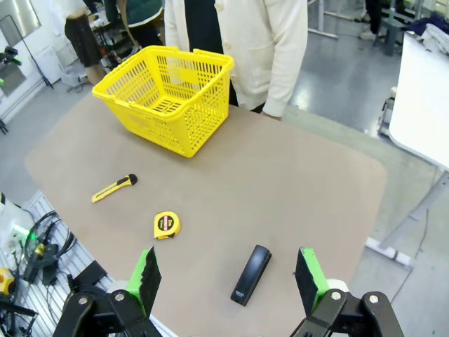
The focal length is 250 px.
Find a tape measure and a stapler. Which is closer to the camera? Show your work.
Tape measure: pixel (166, 224), depth ≈ 54.8 cm
Stapler: pixel (252, 273), depth ≈ 43.4 cm
Comparison: 43.4 < 54.8
Closer to the camera: stapler
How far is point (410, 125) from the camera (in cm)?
65.2
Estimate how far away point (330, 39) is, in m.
2.767
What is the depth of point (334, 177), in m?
0.576
